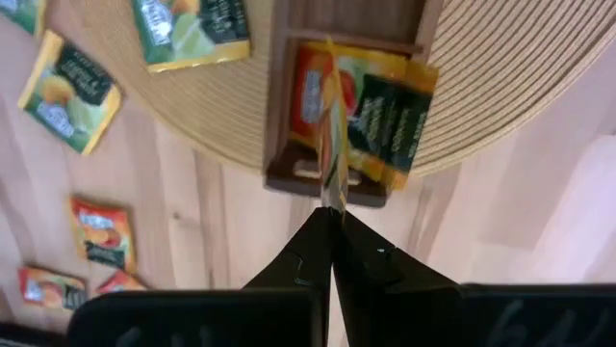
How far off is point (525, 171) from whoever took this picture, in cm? 21.8 cm
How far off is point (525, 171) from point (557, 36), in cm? 8.7 cm
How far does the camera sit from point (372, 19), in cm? 18.5 cm
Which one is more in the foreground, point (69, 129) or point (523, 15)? Point (523, 15)
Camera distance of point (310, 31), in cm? 18.9 cm
